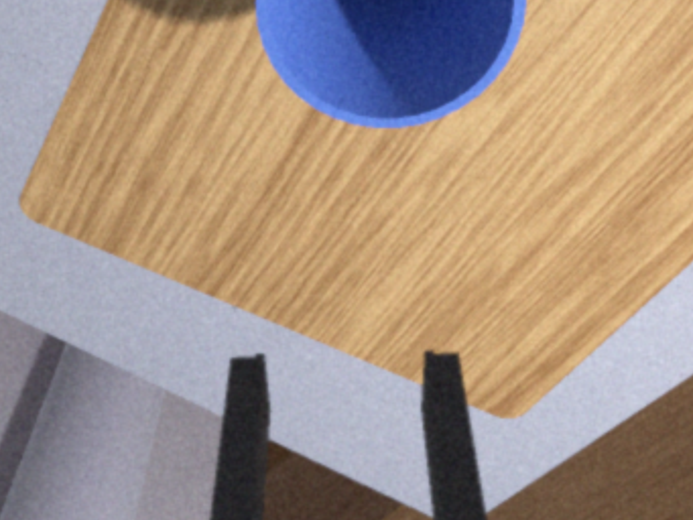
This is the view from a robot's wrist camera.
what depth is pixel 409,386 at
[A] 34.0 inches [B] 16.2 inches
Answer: B
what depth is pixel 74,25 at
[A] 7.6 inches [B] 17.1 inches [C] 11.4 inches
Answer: C
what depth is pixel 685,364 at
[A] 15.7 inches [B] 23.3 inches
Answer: A
